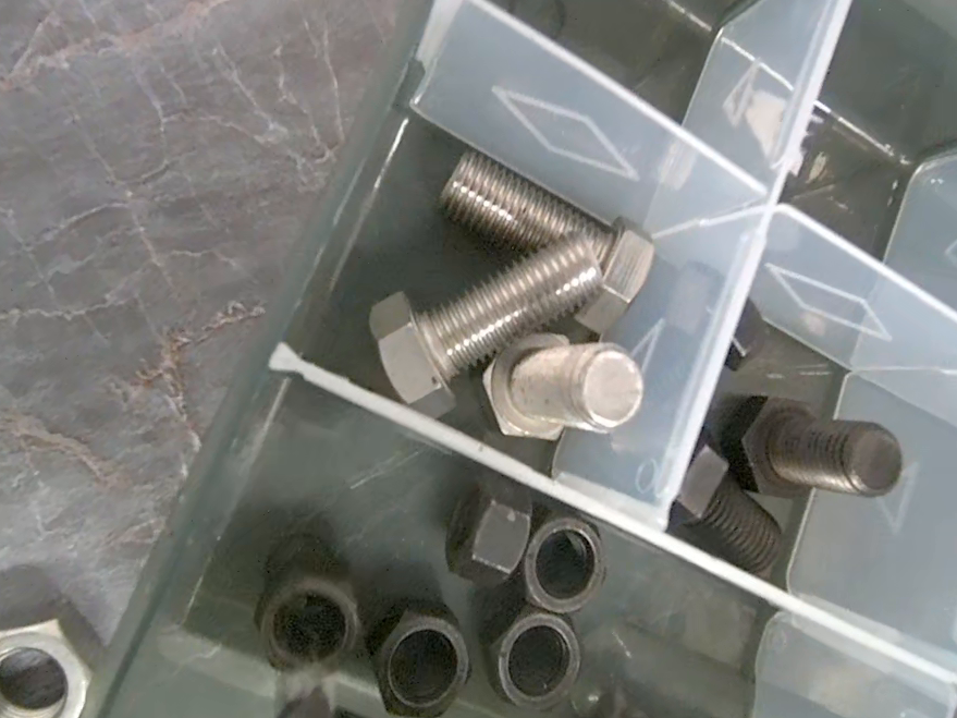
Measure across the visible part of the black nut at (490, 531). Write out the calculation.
Physical span ≈ 1.7 cm
Edges: (452, 519), (526, 544)
Apparent span = √((526 - 452)² + (544 - 519)²) = 78 px
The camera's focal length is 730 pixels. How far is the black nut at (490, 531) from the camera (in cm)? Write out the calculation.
Depth = focal length · physical span / apparent span = 730 · 1.7 / 78 = 15.9 cm
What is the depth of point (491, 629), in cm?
16.9
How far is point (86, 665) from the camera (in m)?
0.151
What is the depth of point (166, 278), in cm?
16.4
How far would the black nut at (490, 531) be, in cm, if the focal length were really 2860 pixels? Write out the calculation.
Depth = focal length · physical span / apparent span = 2860 · 1.7 / 78 = 62.3 cm
